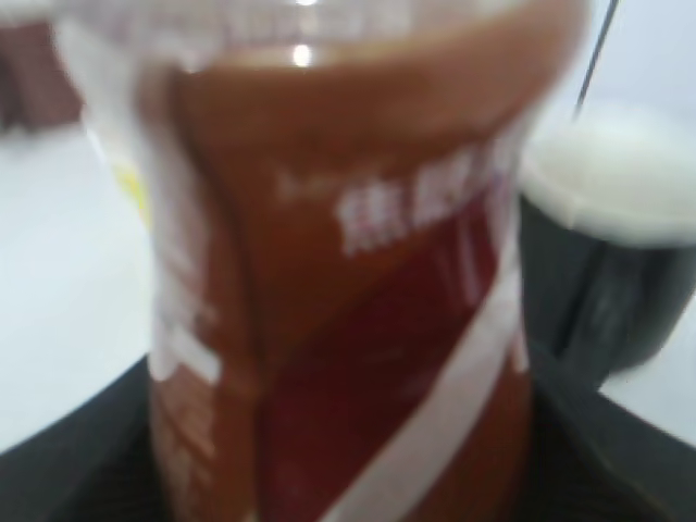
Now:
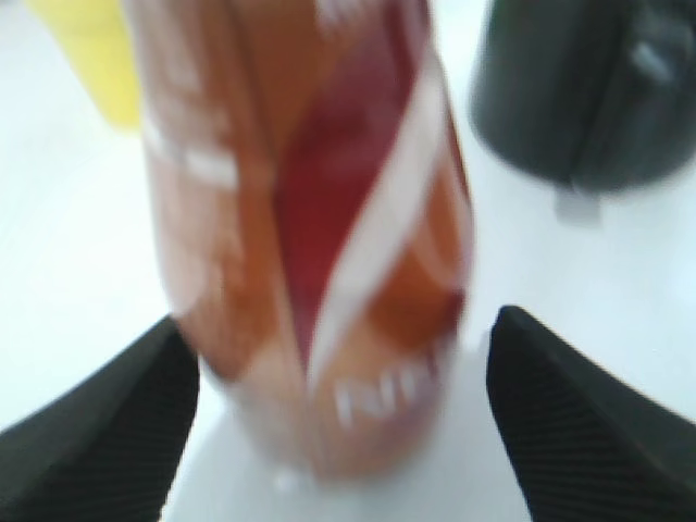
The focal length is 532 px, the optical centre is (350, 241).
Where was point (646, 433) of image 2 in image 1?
on the gripper
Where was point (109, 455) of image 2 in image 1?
on the gripper
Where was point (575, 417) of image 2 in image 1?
on the gripper
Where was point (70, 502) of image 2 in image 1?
on the gripper
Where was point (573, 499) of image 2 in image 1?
on the gripper
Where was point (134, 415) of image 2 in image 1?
on the gripper
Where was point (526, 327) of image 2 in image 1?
on the gripper
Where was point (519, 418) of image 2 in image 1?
on the gripper
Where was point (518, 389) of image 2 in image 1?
on the gripper
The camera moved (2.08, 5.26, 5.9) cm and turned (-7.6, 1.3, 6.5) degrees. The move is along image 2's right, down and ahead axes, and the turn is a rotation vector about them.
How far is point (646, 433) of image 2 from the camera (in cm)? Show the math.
Same point in image 1: it moves with the camera, so can't triangulate
Estimated depth ≈ 7.4 cm
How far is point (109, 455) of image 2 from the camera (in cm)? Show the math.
Same point in image 1: it moves with the camera, so can't triangulate
Estimated depth ≈ 8.0 cm
